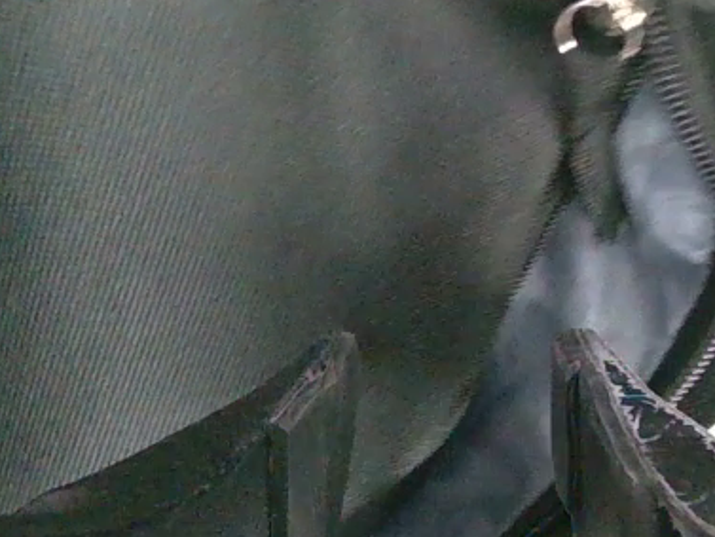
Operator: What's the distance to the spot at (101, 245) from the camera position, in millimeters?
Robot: 170 mm
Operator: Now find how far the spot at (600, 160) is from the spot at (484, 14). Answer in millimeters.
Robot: 47 mm
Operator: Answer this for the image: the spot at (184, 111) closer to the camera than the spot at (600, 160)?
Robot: yes
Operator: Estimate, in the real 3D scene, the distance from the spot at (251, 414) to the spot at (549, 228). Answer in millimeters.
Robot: 124 mm
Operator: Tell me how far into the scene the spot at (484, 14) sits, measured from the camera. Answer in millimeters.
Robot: 184 mm
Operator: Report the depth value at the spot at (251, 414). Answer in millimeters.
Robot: 106 mm
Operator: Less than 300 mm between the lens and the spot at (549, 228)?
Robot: yes
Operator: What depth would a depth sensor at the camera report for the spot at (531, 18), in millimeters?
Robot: 186 mm
